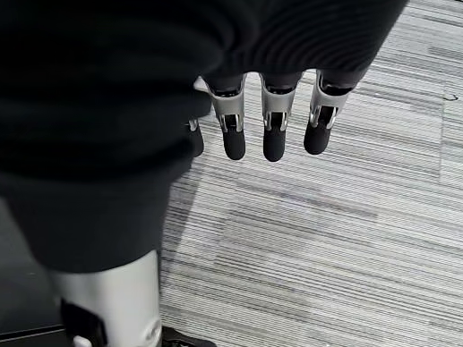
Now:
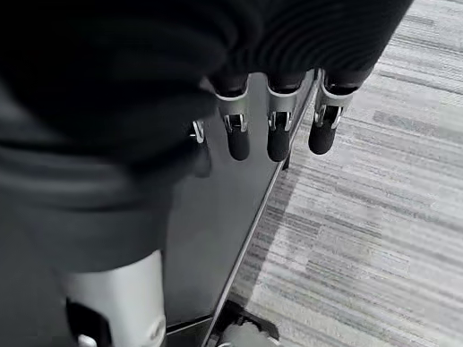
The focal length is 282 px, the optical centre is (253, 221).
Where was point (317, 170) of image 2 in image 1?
[219, 167]
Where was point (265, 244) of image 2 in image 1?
[172, 246]
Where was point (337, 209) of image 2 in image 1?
[240, 203]
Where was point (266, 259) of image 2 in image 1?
[174, 261]
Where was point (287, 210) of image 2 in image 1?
[193, 209]
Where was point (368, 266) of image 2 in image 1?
[271, 252]
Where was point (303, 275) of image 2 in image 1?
[212, 271]
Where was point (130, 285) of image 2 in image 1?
on the gripper
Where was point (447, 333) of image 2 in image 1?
[342, 302]
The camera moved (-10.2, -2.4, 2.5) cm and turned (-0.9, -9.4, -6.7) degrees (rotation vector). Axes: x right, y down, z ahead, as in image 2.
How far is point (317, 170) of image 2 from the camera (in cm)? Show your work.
Match in image 1: (219, 167)
Lens distortion: small
Corrected for the turn = (219, 167) rotated by (0.9, 9.4, 6.7) degrees = (272, 162)
Shift in x = 272 - 317 = -45 px
Pixels from centre = 272 - 253 = 19 px
Depth = (focal length · move right - pixels from centre · move ahead) / shift = (282 · (-10.2) - 19 · 2.5) / (-45) = (-2876.4 - 47.5) / (-45) = -2923.9 / (-45) = 65.0 cm
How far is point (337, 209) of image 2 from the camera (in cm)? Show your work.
Match in image 1: (240, 203)
Lens distortion: small
Corrected for the turn = (240, 203) rotated by (0.9, 9.4, 6.7) degrees = (289, 200)
Shift in x = 289 - 337 = -48 px
Pixels from centre = 289 - 253 = 36 px
Depth = (focal length · move right - pixels from centre · move ahead) / shift = (282 · (-10.2) - 36 · 2.5) / (-48) = (-2876.4 - 90) / (-48) = -2966.4 / (-48) = 61.8 cm
